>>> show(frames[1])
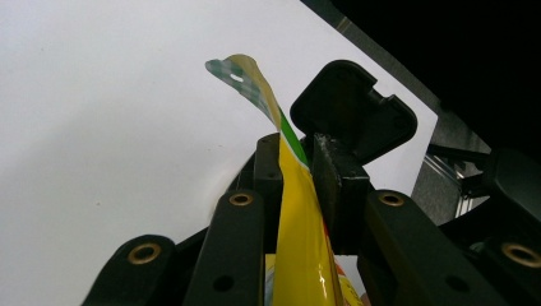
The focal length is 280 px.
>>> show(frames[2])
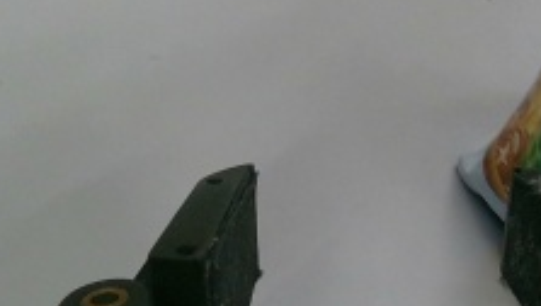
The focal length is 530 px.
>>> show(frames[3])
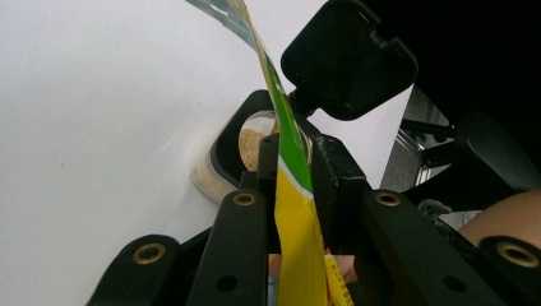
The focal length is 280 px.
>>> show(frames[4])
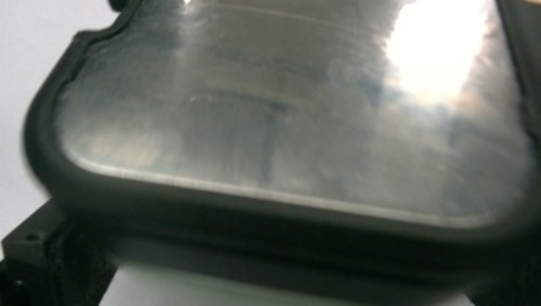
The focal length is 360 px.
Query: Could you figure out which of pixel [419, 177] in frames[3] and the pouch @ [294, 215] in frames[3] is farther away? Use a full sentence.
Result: Depth comparison of pixel [419, 177] in frames[3] and the pouch @ [294, 215] in frames[3]: the farther is pixel [419, 177] in frames[3].
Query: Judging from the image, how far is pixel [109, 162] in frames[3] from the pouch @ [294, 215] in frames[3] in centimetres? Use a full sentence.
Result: The distance separating pixel [109, 162] in frames[3] and the pouch @ [294, 215] in frames[3] is roughly 19.2cm.
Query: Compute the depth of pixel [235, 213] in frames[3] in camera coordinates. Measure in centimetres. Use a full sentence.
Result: From the look of it, pixel [235, 213] in frames[3] is 7.0cm from the camera.
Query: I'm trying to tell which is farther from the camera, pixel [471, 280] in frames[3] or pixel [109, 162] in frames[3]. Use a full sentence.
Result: From the camera's viewpoint, the farther of pixel [471, 280] in frames[3] and pixel [109, 162] in frames[3] is pixel [109, 162] in frames[3].
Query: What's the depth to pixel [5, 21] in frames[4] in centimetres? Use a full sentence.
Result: The range from the camera to pixel [5, 21] in frames[4] is 20.8cm.
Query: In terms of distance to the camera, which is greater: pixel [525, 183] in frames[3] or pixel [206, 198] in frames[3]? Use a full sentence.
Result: Seen from the camera, of pixel [525, 183] in frames[3] and pixel [206, 198] in frames[3] the further one is pixel [525, 183] in frames[3].
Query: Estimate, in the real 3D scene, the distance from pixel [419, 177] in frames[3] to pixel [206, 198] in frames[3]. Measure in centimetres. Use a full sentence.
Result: Between pixel [419, 177] in frames[3] and pixel [206, 198] in frames[3], the distance is 140.4cm.
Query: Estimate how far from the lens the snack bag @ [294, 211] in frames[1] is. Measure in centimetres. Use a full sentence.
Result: Seen from the camera, the snack bag @ [294, 211] in frames[1] lies at a depth of 8.3cm.
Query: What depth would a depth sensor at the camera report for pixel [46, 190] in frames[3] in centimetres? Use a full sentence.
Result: Along the camera's viewing axis, pixel [46, 190] in frames[3] is 19.6cm out.
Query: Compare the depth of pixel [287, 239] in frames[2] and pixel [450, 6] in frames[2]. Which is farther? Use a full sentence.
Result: In terms of distance to the camera, between pixel [287, 239] in frames[2] and pixel [450, 6] in frames[2] the larger belongs to pixel [450, 6] in frames[2].
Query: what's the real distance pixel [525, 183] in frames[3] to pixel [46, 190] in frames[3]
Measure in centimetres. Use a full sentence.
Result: The segment joining pixel [525, 183] in frames[3] and pixel [46, 190] in frames[3] has a length of 52.6cm.
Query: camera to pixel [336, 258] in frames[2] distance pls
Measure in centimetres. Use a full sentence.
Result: Pixel [336, 258] in frames[2] sits 16.3cm from the camera.
